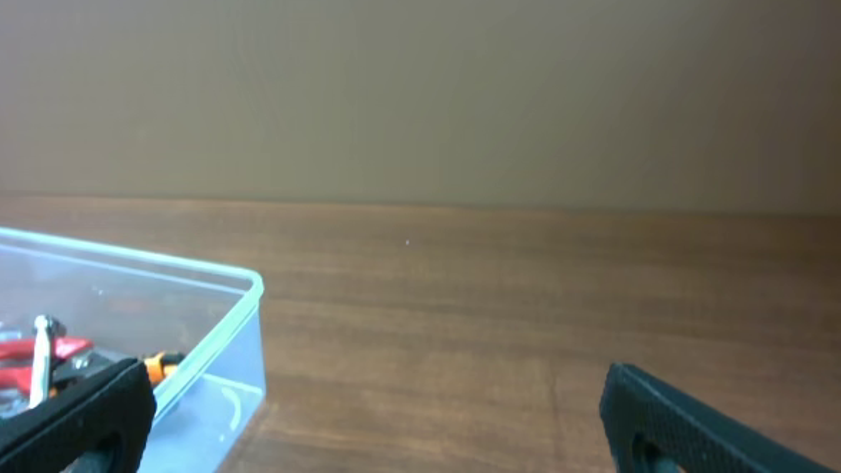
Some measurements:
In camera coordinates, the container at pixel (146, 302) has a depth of 14.9 inches.
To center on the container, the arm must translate left.
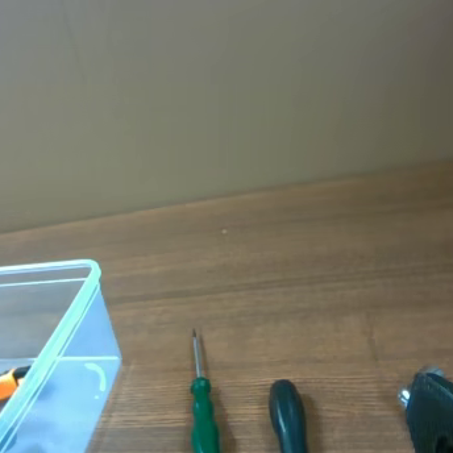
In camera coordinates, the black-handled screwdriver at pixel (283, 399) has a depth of 11.3 inches.
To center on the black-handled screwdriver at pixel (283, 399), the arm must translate right.
